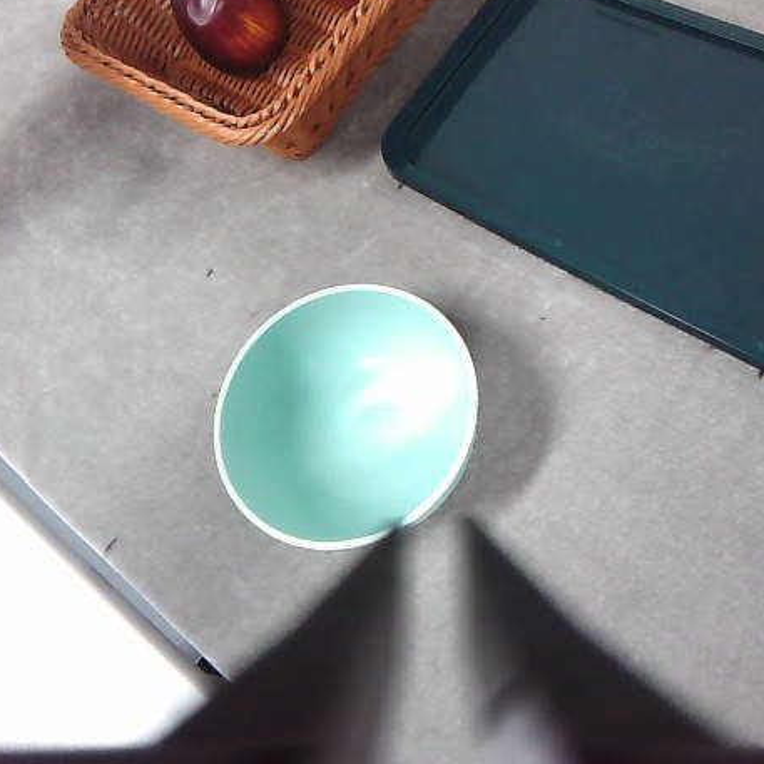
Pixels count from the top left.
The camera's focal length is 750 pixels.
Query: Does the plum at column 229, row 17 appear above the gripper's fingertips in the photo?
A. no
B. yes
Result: B.
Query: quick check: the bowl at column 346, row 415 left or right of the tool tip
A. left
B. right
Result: A.
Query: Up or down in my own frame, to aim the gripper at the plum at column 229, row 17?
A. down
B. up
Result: B.
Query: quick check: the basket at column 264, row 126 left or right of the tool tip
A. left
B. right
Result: A.
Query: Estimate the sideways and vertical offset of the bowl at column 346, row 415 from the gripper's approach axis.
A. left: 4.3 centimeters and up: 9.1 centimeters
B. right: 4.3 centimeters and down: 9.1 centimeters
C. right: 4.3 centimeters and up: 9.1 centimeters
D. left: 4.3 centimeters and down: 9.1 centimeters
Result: D.
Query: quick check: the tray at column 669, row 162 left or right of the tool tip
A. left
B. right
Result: B.
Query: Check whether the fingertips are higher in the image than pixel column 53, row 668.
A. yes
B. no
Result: A.
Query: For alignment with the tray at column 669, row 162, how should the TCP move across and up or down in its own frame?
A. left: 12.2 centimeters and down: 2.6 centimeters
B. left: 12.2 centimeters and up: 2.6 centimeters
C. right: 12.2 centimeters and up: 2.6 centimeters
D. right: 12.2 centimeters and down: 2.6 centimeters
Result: C.
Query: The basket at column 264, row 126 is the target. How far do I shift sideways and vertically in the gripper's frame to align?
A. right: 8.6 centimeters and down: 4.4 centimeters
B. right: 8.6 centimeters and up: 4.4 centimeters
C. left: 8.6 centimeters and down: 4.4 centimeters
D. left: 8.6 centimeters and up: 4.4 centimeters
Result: D.
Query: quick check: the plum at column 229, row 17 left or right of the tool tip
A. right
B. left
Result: B.
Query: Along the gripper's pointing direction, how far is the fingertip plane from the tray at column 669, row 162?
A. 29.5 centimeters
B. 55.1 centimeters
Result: A.
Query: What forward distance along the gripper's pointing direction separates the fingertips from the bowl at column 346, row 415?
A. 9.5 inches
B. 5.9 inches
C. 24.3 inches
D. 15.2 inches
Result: A.
